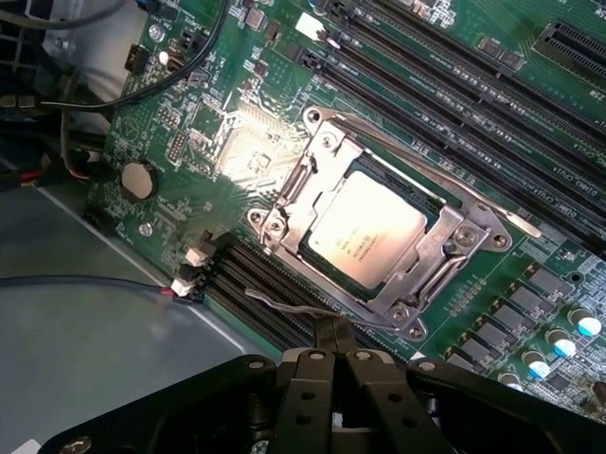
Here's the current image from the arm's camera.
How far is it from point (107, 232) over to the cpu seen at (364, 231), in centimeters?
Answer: Approx. 15.1 cm.
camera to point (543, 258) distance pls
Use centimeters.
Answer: Approx. 14.9 cm.
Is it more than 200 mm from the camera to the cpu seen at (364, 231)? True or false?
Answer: False.
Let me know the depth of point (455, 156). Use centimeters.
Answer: Approx. 14.8 cm.
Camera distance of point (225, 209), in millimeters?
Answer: Approx. 192 mm.
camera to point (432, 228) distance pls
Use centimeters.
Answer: Approx. 15.3 cm.
